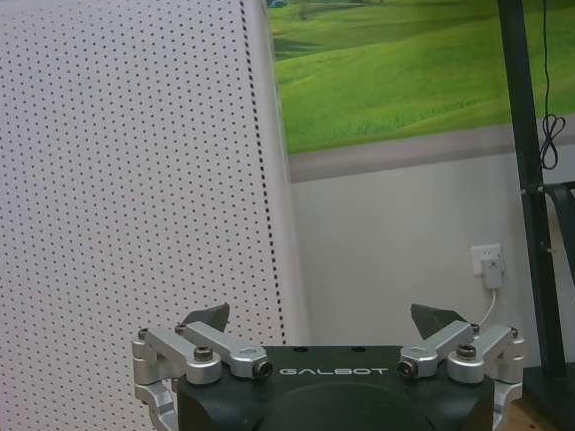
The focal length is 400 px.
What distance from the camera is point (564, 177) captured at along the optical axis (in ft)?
3.556

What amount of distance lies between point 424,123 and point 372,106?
15.7cm

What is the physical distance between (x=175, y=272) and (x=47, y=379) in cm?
29.7

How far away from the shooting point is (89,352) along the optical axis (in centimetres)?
67.9

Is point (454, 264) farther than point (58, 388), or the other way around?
point (454, 264)

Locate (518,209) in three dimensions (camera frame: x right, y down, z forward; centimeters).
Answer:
(66.2, -1.9, 110.0)

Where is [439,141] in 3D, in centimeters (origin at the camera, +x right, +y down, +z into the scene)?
(43.9, -21.4, 112.3)

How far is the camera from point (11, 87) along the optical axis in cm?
68.9

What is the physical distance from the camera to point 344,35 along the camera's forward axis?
115.0 cm

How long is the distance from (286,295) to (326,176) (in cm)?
57.2

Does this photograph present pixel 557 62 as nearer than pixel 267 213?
No

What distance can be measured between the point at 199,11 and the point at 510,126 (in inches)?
35.50

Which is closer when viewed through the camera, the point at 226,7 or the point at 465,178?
the point at 226,7

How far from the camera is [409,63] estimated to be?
1131mm

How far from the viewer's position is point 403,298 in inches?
44.79

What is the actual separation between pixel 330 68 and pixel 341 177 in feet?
1.051

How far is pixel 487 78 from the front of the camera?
1.108m

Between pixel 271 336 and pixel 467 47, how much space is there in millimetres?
989

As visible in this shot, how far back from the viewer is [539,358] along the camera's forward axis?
1083 mm

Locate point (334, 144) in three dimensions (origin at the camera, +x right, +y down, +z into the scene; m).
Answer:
(0.139, -0.208, 1.154)

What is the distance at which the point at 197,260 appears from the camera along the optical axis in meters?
0.659
